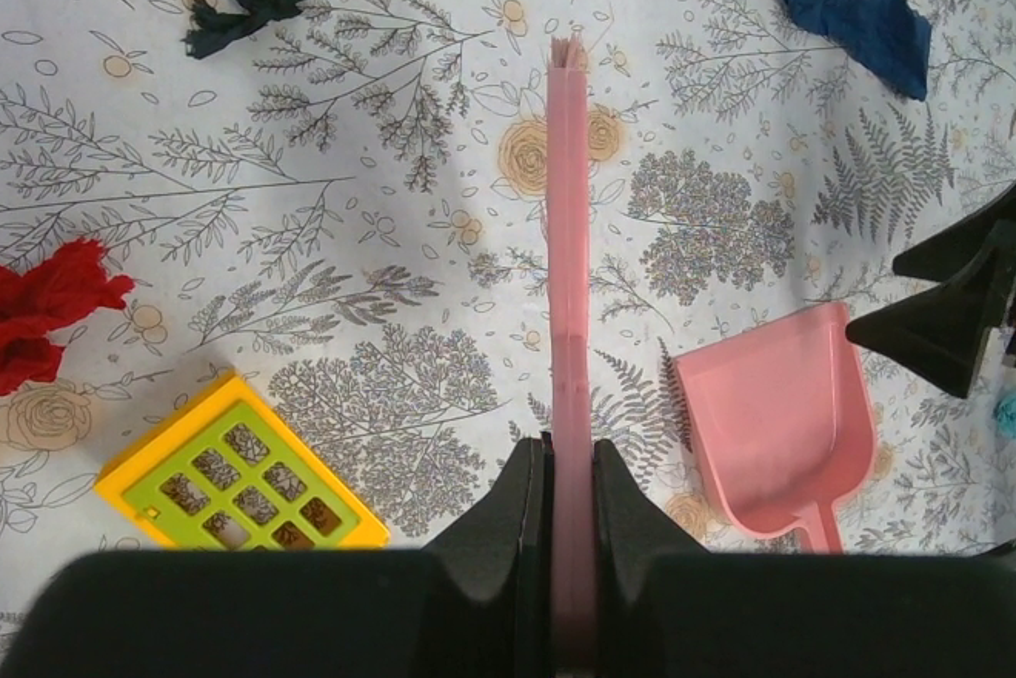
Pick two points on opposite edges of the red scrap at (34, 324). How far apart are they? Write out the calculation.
Physical size ~ 4.2 cm
Endpoints: (22, 273), (48, 381)
Apparent size = sqrt((48 - 22)**2 + (381 - 273)**2) = 111 px
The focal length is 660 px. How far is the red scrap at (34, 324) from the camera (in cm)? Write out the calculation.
Depth = focal length * physical size / apparent size = 660 * 4.2 / 111 = 25.0 cm
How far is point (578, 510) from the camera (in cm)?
11.2
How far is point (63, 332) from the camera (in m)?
0.258
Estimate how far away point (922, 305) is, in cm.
36.6
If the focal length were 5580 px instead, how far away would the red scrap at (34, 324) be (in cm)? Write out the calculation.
Depth = focal length * physical size / apparent size = 5580 * 4.2 / 111 = 211.1 cm
